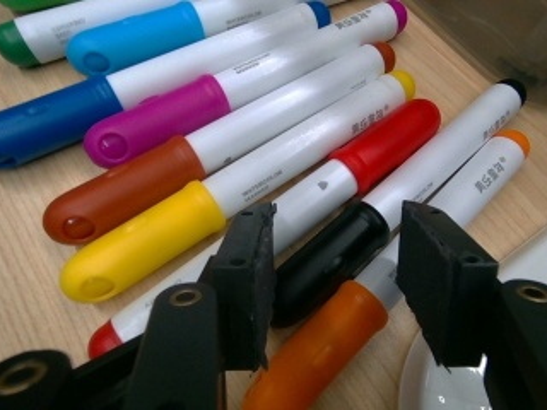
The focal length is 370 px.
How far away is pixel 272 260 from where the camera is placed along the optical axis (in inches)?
3.67

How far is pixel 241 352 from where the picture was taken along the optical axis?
70 mm

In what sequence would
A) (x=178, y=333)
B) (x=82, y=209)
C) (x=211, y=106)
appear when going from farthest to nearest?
(x=211, y=106), (x=82, y=209), (x=178, y=333)

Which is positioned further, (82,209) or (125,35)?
(125,35)

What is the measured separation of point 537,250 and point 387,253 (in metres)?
0.06

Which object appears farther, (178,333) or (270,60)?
(270,60)

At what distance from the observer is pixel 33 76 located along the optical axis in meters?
0.14

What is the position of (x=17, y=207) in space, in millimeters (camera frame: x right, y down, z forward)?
(-82, 1, 127)

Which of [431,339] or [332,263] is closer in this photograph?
[431,339]

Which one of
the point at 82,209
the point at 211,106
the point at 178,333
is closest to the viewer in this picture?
the point at 178,333

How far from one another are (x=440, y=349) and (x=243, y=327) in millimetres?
38

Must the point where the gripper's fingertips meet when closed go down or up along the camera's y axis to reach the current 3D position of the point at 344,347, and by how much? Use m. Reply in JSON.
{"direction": "down", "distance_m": 0.034}

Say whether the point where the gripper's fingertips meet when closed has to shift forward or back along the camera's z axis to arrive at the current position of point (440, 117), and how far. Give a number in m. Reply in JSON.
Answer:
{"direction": "forward", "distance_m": 0.028}

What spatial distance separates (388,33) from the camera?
15.4 centimetres

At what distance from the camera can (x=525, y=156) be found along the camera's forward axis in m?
0.14

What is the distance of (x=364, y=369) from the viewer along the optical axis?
0.11 metres

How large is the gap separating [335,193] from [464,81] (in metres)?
0.09

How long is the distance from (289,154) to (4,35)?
4.15 inches

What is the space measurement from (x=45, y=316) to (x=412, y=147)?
5.17 inches

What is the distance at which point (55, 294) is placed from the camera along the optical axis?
11.7 centimetres

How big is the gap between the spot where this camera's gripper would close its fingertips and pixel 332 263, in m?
0.01

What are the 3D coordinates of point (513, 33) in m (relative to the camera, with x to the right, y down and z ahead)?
(0.095, -0.068, 0.139)

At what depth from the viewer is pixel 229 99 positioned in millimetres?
133

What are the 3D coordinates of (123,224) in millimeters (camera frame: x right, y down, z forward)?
(-43, 6, 112)

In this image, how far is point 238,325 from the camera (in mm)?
69

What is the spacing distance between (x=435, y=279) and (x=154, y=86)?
11.1 cm

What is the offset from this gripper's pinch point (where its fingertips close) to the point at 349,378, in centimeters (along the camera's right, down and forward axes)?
(0.4, 4.6, 0.0)
